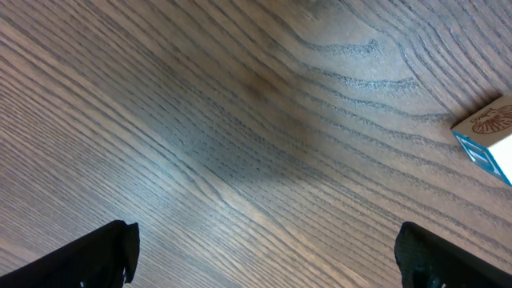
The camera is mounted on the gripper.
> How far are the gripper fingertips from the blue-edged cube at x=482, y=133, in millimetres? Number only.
126
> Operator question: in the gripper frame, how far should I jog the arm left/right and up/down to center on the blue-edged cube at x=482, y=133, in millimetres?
right 115 and up 20
